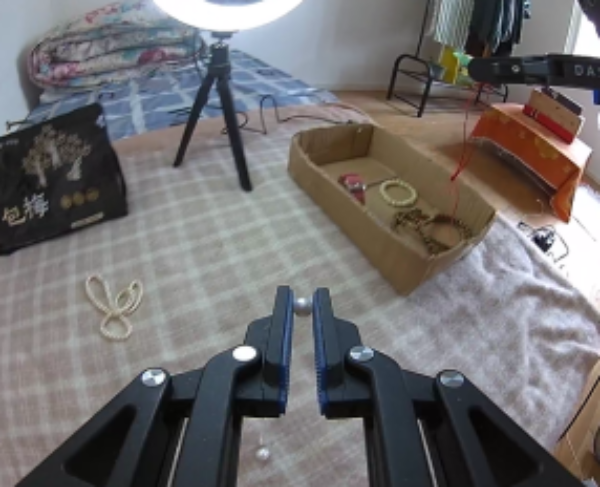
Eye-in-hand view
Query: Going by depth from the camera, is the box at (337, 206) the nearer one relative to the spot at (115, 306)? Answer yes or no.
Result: No.
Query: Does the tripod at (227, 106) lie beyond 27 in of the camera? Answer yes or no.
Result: No.
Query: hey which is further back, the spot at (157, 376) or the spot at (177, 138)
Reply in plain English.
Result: Measured from the camera, the farther of the spot at (157, 376) and the spot at (177, 138) is the spot at (177, 138).
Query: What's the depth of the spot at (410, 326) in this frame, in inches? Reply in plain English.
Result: In this image, the depth of the spot at (410, 326) is roughly 10.5 in.
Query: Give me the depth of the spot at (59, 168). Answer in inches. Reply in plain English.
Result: The range from the camera to the spot at (59, 168) is 9.8 in.
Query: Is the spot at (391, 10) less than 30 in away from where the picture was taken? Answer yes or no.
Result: No.
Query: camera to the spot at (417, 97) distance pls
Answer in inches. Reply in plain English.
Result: The picture puts the spot at (417, 97) at a depth of 79.3 in.
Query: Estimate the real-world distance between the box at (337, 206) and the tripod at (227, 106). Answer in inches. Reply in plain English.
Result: Measured in 3D, the distance from the box at (337, 206) to the tripod at (227, 106) is 7.7 in.
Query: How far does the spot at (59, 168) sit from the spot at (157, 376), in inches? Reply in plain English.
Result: Between the spot at (157, 376) and the spot at (59, 168), the distance is 12.8 in.
